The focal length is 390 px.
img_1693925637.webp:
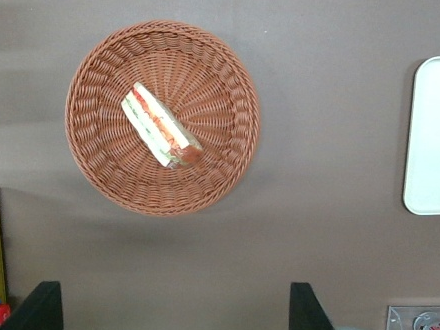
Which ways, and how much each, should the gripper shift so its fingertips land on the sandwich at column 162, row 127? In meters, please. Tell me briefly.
Approximately 0.048 meters left, 0.040 meters up and 0.385 meters forward.
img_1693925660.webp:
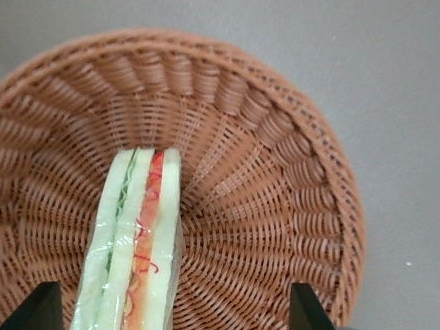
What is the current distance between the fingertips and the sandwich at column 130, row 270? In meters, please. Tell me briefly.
The gap is 0.064 meters.
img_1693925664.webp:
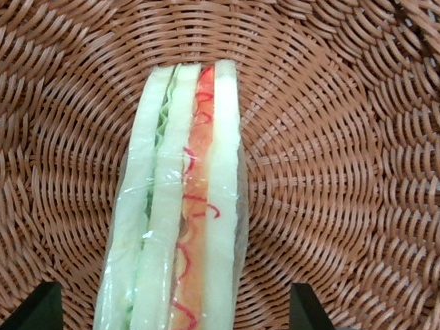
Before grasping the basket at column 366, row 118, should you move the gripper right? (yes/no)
Yes.
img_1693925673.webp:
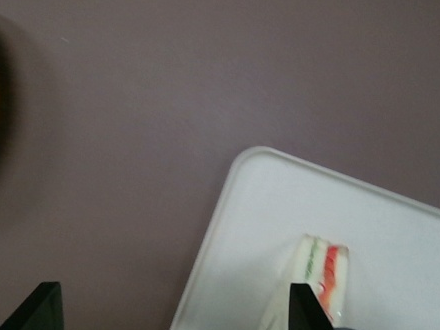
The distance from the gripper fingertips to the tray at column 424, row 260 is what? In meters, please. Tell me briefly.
0.329 meters.
